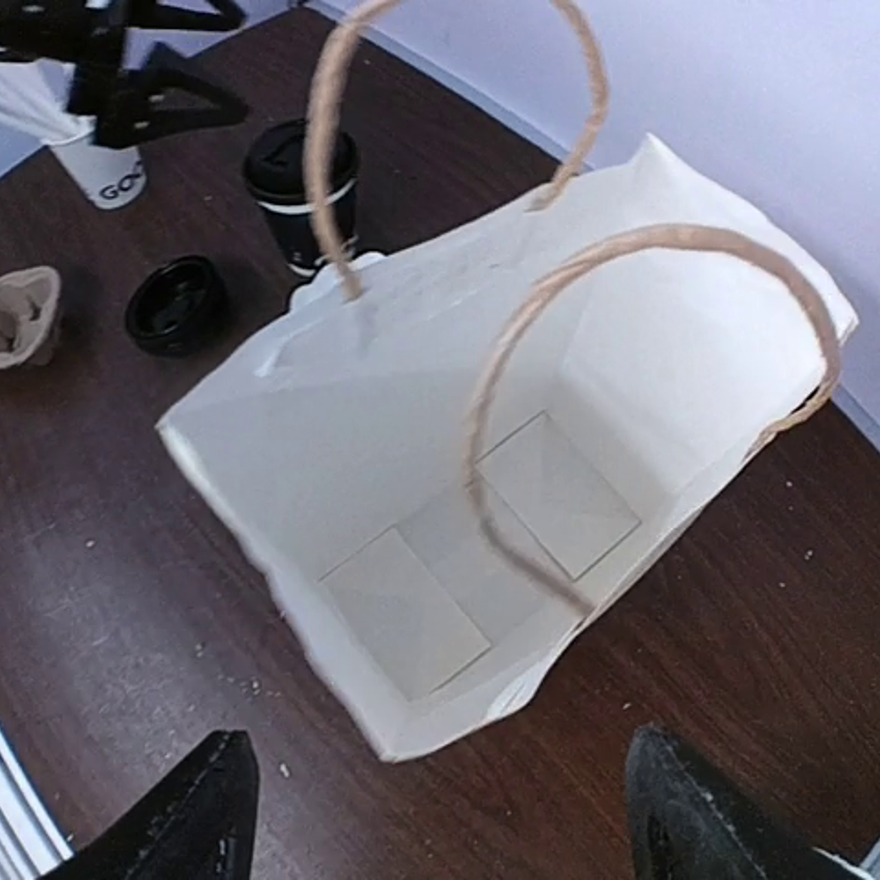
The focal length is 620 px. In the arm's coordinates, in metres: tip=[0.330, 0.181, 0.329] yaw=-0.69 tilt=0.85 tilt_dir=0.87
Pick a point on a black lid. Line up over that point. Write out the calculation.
Black lid: at (272, 169)
Where the gripper would land: (434, 725)
Gap right in the image ≈ -0.111 m
Gap up in the image ≈ 0.358 m
Image right, in the arm's axes = (cos(yaw), sin(yaw)) = (cos(-0.69), sin(-0.69)) = (0.771, -0.637)
Image up, in the arm's axes = (-sin(yaw), cos(yaw)) = (0.637, 0.771)
Move = gap right × image right + gap up × image up = -0.111 × (0.771, -0.637) + 0.358 × (0.637, 0.771) = (0.142, 0.347) m
New position = tip + move = (0.330, 0.181) + (0.142, 0.347) = (0.472, 0.528) m
Length of the move = √(0.142² + 0.347²) = 0.375 m
Lined up before moving (within 0.02 m)? 0.375 ≥ 0.02, so no
